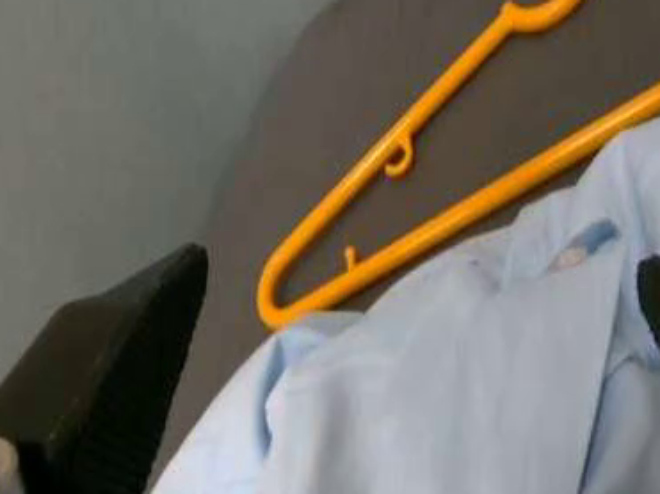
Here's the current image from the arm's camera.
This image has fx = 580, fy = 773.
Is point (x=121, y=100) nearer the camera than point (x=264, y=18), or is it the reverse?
Point (x=121, y=100)
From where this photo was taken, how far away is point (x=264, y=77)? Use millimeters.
~599 millimeters
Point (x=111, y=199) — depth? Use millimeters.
~492 millimeters
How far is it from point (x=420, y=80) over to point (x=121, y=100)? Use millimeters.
~257 millimeters
